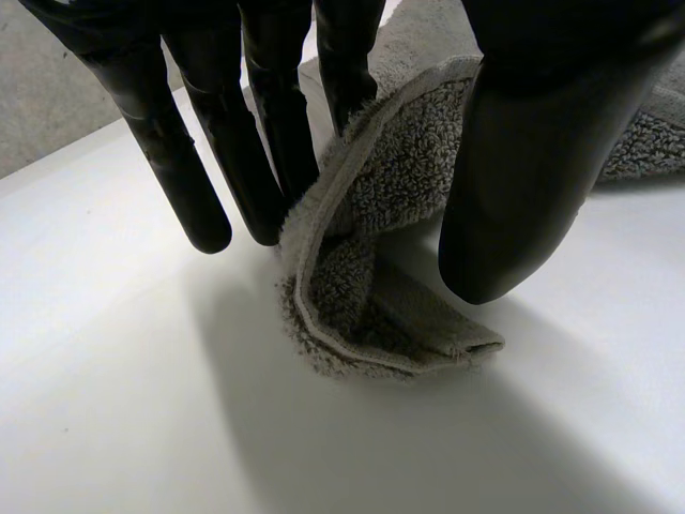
Of pixel (58, 110) and pixel (606, 404), which is a longer way from the camera?

pixel (58, 110)

Is the distance from the camera to pixel (23, 127) smaller than the distance from the camera to pixel (607, 347)? (yes/no)

no

Not the pixel distance, the real one: how far is pixel (24, 77) from pixel (54, 152)?

10.1 centimetres

Along the viewing direction, how far away is pixel (24, 77)?

55.9 centimetres

What depth does the camera see pixel (87, 114) at?

60.8 centimetres

From this vantage point, how far off is pixel (54, 152)?

60.9 centimetres

